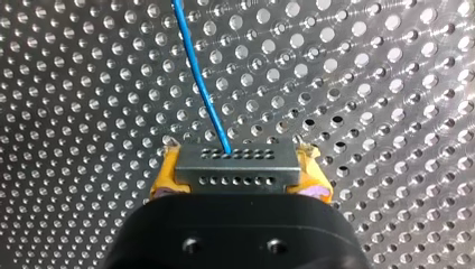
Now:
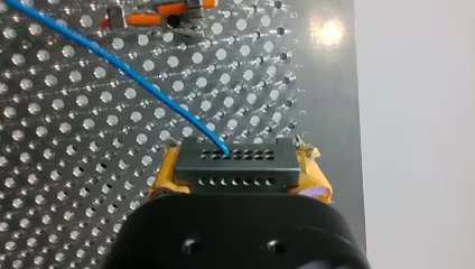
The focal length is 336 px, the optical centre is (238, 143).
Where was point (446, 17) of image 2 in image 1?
out of view
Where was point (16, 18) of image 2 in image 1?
out of view
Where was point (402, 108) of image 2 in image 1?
out of view
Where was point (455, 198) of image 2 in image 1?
out of view
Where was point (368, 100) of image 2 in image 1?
out of view
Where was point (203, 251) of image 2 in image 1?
on the gripper
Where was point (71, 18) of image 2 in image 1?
out of view
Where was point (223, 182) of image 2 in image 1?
moved
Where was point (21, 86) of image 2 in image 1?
out of view
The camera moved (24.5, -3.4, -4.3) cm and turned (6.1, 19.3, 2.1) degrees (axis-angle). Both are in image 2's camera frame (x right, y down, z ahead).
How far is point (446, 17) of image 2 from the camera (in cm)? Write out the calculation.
Same point in image 1: out of view, so can't triangulate
Estimated depth: about 32.5 cm
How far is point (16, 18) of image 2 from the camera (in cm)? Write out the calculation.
Same point in image 1: out of view, so can't triangulate
Estimated depth: about 26.3 cm
